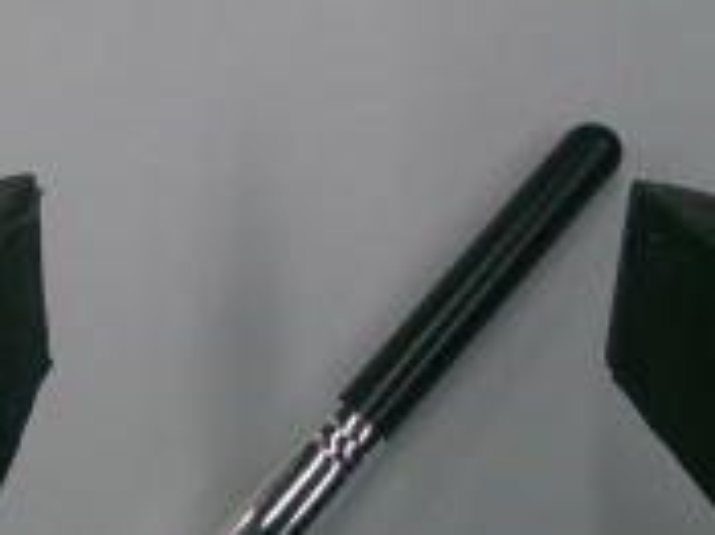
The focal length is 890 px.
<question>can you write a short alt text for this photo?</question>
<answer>a shiny black handle with a silver metal collar lies diagonally on a plain grey surface between two dark gripper fingers.</answer>
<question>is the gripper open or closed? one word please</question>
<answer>open</answer>
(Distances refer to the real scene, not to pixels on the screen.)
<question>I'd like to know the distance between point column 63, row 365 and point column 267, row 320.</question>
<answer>approx. 0.042m</answer>
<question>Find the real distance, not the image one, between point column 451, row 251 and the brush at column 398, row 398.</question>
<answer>approx. 0.034m</answer>
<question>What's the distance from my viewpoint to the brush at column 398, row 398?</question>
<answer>approx. 0.165m</answer>
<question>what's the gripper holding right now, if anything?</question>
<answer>nothing</answer>
